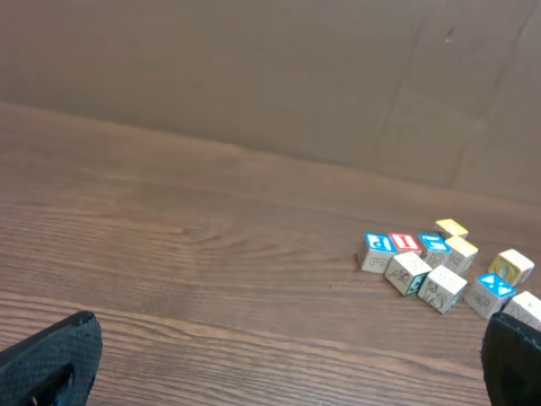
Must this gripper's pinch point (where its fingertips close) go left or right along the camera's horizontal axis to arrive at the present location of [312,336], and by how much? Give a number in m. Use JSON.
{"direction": "right", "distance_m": 0.032}

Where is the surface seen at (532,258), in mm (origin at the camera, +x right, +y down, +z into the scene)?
(348, 74, 466)

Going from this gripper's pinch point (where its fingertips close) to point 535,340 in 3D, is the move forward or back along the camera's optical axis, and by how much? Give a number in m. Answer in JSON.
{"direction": "back", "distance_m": 0.024}

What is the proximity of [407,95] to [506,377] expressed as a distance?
0.54 meters

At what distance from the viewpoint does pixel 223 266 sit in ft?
1.17

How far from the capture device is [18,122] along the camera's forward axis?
1.794 ft

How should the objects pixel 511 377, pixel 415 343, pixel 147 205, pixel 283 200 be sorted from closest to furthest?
pixel 511 377
pixel 415 343
pixel 147 205
pixel 283 200

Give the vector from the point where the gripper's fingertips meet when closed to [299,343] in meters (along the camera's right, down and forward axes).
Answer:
(0.020, 0.079, 0.198)

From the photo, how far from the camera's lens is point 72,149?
0.51m

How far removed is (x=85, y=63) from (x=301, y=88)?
1.091 feet

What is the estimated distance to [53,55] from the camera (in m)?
0.57

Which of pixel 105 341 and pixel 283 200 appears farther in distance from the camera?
pixel 283 200

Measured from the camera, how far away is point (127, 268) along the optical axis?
332mm

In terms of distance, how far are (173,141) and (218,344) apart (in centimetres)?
38.0

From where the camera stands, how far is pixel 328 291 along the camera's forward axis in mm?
351

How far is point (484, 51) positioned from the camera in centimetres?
51.7

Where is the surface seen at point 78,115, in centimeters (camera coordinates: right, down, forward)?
(-31.2, -14.2, 60.7)

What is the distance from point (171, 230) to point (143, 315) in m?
0.11

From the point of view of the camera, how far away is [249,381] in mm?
258

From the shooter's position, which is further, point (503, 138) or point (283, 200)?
point (503, 138)

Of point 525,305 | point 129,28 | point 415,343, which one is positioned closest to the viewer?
point 415,343

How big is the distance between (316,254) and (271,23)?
33.9cm

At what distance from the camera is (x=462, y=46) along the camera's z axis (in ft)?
1.69

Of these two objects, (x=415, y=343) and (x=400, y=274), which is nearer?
(x=415, y=343)

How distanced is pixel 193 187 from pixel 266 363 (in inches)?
10.29

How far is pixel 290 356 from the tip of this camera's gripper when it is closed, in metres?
0.20

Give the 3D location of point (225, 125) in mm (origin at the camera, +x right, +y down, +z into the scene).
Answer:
(-72, -126, 600)
